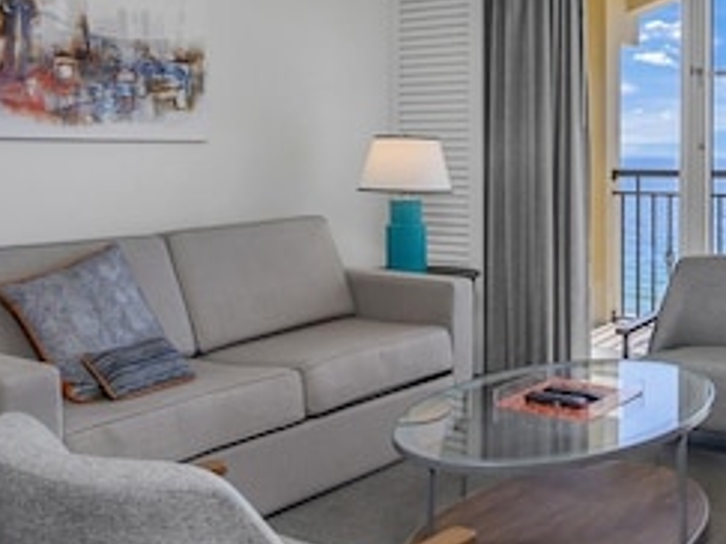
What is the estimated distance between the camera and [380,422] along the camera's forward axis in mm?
3742

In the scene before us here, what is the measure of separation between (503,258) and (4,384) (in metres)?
3.01

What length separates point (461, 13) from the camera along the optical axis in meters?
5.07

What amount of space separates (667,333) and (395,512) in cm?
144

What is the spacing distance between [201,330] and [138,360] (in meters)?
0.63

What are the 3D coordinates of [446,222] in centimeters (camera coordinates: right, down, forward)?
(47, -28, 529)

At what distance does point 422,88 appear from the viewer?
5.29 meters

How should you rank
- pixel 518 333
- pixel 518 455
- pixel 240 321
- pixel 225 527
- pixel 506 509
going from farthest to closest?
pixel 518 333
pixel 240 321
pixel 506 509
pixel 518 455
pixel 225 527

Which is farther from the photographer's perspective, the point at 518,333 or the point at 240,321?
the point at 518,333

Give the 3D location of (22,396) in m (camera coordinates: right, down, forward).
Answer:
(-0.85, 0.30, 2.57)

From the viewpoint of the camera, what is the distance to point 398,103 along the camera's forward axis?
17.7 feet

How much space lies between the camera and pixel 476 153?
5104mm

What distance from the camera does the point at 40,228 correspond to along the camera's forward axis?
12.6ft

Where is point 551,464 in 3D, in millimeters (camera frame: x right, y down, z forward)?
(476, 473, 2427)

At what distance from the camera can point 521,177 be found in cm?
493

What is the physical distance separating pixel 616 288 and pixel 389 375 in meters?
2.48

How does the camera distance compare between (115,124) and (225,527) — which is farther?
(115,124)

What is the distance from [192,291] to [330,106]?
158cm

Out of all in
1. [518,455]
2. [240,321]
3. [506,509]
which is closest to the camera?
[518,455]

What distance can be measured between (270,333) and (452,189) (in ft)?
5.03

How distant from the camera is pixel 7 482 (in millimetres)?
1555

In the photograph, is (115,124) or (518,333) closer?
(115,124)

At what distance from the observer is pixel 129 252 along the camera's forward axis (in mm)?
3745
